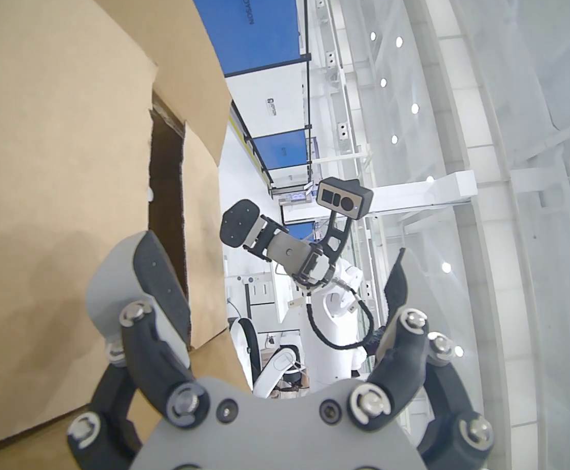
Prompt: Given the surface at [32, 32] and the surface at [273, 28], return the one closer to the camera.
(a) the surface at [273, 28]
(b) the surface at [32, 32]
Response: b

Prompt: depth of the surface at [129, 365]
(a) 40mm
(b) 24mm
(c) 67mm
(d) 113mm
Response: c

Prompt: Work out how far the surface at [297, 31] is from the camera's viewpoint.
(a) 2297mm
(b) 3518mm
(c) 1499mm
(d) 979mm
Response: a

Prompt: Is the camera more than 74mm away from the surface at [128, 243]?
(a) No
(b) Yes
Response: b

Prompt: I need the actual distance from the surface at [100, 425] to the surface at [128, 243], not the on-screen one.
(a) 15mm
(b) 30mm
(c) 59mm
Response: c

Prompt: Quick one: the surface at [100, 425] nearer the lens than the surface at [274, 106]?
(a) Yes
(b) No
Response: a

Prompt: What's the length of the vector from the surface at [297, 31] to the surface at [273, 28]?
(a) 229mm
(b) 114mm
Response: a

